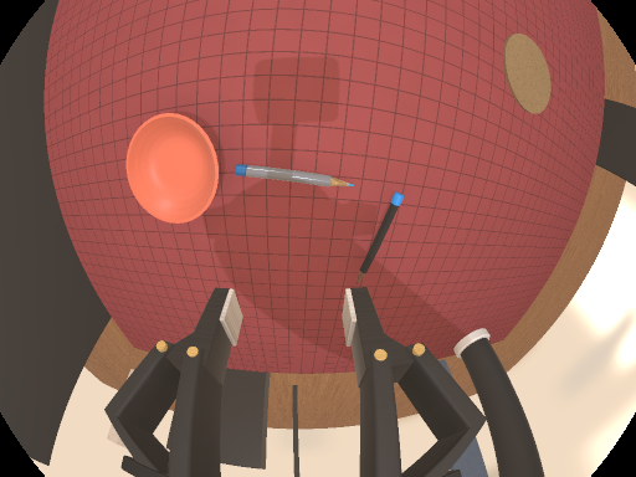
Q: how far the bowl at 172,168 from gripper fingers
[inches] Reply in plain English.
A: roughly 6.8in
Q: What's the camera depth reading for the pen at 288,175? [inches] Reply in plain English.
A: I'd say 7.3in.
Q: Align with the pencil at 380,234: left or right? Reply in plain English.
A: Pretty sure it's right.
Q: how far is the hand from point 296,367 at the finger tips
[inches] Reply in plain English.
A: roughly 13.2in
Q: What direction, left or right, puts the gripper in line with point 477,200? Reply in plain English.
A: That's right.
